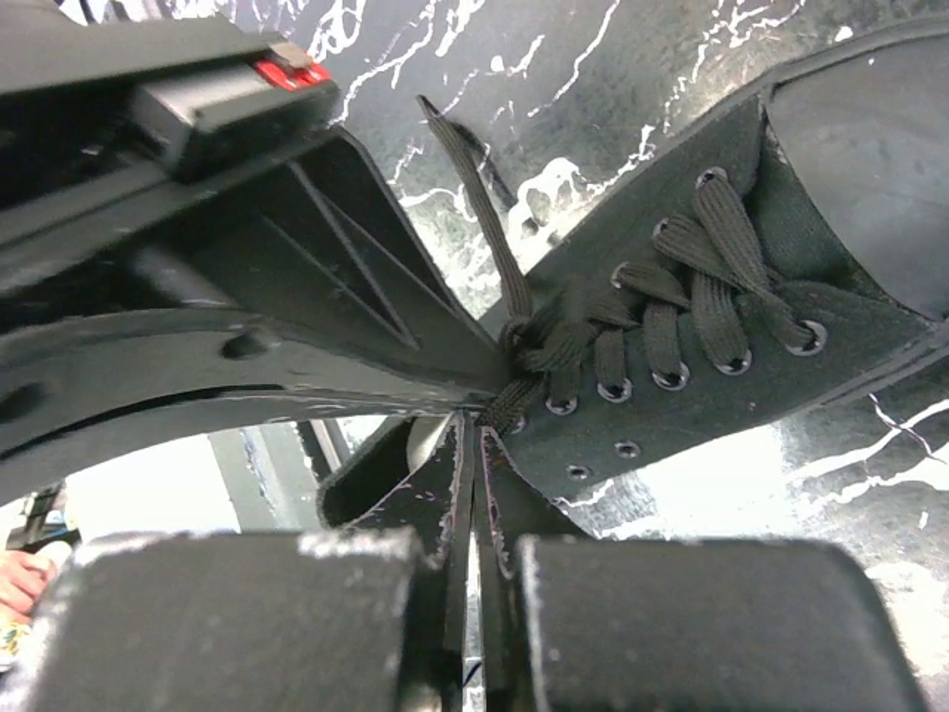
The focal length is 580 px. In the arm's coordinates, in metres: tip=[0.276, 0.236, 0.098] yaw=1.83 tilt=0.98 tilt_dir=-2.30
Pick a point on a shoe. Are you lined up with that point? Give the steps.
Shoe: pixel (756, 281)
Spot straight below the gripper: (537, 419)
Error right in the picture: about 0.058 m
Error up in the picture: about 0.039 m
Picture right, in the arm's axes = (cos(yaw), sin(yaw)) = (cos(1.83), sin(1.83)) = (-0.256, 0.967)
Picture up, in the arm's axes = (-sin(yaw), cos(yaw)) = (-0.967, -0.256)
Move = error right * picture right + error up * picture up = 0.058 * (-0.256, 0.967) + 0.039 * (-0.967, -0.256) = (-0.053, 0.046) m
Goal = tip + move = (0.276, 0.236) + (-0.053, 0.046) = (0.223, 0.282) m
Length of the move = sqrt((-0.053)^2 + 0.046^2) = 0.070 m
Lined up (within 0.02 m)? 0.070 >= 0.02, so no
